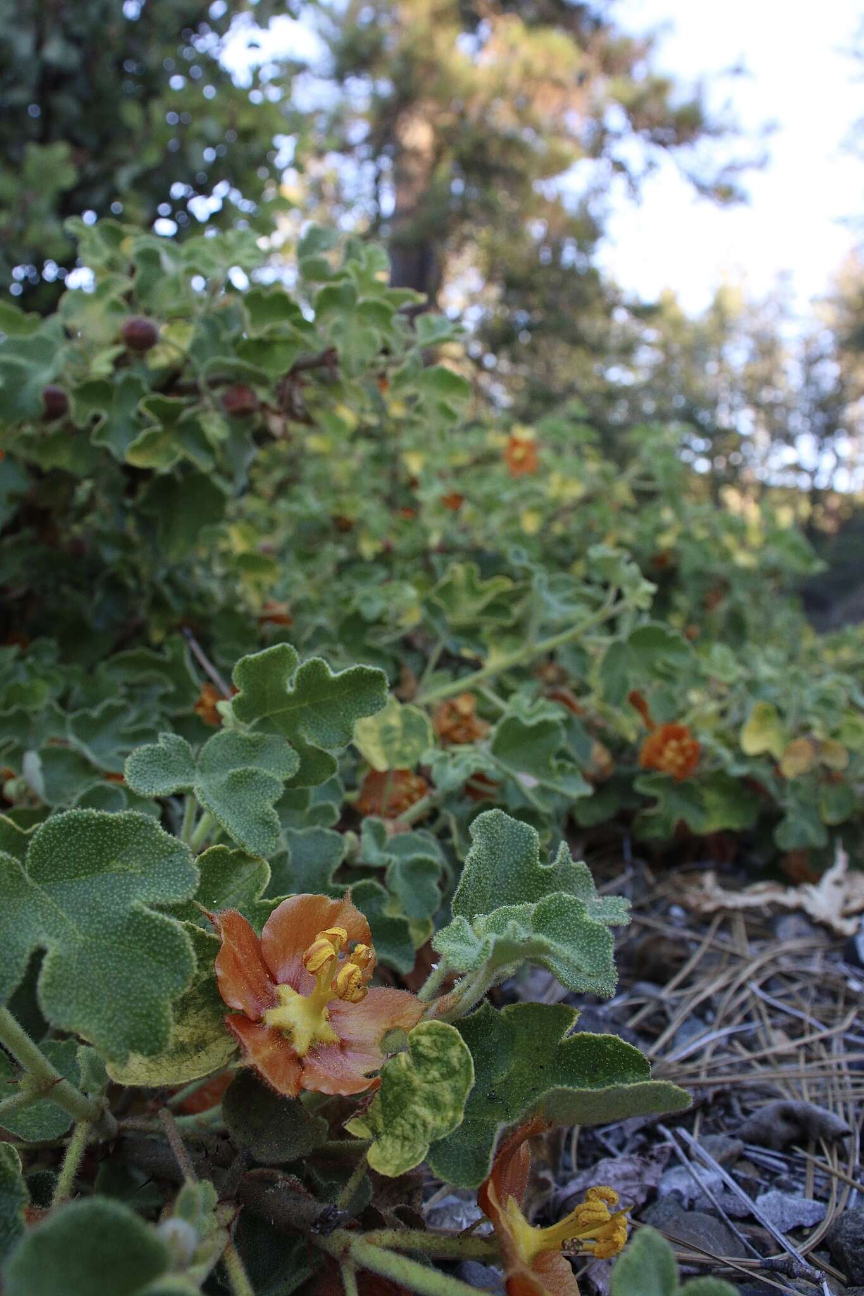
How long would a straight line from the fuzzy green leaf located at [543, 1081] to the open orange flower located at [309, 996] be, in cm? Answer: I get 4.5 cm.
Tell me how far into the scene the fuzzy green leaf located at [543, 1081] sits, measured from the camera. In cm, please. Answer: Roughly 23.1 cm.
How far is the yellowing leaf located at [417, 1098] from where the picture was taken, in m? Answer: Roughly 0.219 m from the viewpoint.
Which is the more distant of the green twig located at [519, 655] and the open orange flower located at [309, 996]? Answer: The green twig is the farther one.
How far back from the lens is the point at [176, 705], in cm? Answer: The camera is 43.1 cm from the point at [176, 705].
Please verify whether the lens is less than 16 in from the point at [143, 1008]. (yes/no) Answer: yes
